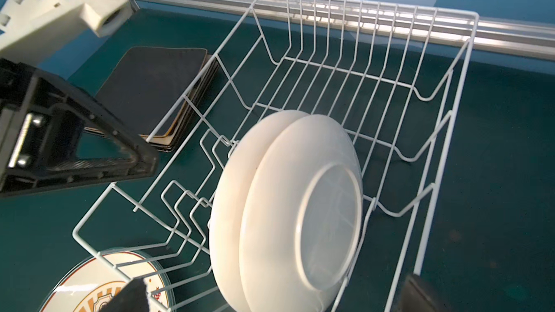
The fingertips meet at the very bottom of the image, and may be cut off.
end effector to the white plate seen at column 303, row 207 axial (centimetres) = 11.8
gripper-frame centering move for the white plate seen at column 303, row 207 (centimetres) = right 3.2, down 7.0
